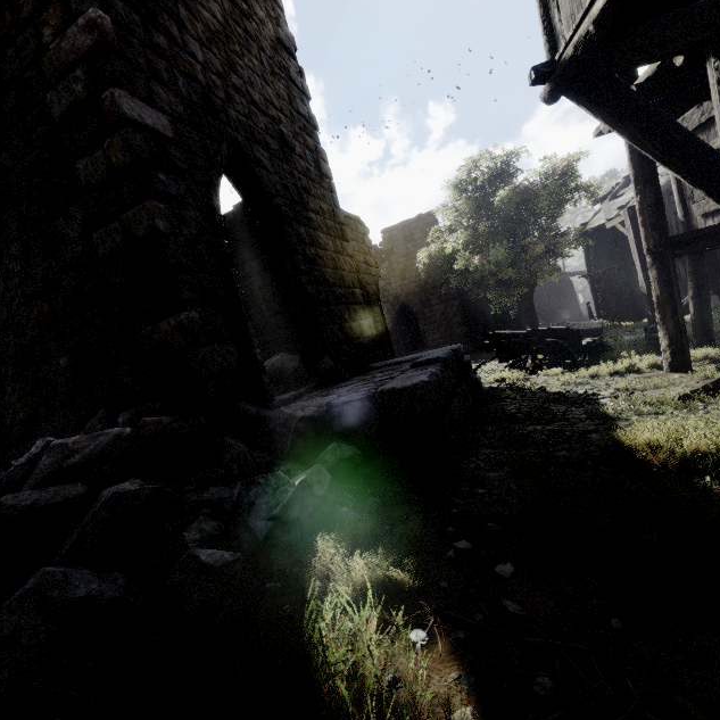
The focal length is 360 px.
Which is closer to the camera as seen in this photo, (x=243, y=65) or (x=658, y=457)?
(x=658, y=457)

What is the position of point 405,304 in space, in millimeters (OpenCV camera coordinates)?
(3457, -4259, 27689)

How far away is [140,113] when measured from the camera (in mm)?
4150

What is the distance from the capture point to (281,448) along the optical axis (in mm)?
3702

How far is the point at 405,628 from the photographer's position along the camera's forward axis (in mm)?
1685

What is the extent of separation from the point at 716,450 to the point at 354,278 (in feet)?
24.8

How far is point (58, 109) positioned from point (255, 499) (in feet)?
16.6

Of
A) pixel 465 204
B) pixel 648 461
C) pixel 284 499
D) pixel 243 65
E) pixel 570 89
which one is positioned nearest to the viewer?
pixel 284 499

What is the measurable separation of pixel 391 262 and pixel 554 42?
22.8m

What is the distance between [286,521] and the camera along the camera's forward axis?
96.6 inches

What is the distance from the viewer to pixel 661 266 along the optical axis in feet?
23.9

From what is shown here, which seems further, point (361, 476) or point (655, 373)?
point (655, 373)

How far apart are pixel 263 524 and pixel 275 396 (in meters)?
3.57

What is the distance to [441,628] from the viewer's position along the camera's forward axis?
1.64 metres

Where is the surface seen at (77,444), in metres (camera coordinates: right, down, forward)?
(-2.12, 0.63, 2.74)

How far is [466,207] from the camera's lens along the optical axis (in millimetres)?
20583

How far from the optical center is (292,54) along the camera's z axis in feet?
29.1

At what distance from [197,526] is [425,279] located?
26266mm

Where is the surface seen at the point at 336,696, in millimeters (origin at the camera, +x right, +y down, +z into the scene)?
(-76, 1061, 1150)

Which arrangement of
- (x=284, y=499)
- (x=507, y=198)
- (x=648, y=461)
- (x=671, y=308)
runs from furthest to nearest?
(x=507, y=198) → (x=671, y=308) → (x=648, y=461) → (x=284, y=499)

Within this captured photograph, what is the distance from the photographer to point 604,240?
23416mm

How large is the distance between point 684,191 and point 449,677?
12.4 meters

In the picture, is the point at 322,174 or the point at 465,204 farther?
the point at 465,204
